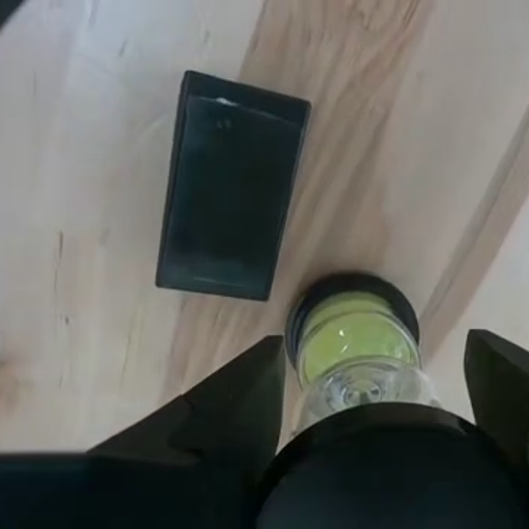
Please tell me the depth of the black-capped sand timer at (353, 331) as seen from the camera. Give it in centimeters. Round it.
13cm.
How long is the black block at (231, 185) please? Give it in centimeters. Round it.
6cm.
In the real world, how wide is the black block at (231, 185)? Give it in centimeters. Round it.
3cm.
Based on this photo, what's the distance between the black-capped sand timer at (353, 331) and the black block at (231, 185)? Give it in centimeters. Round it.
5cm.
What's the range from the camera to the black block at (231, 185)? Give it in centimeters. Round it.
13cm.
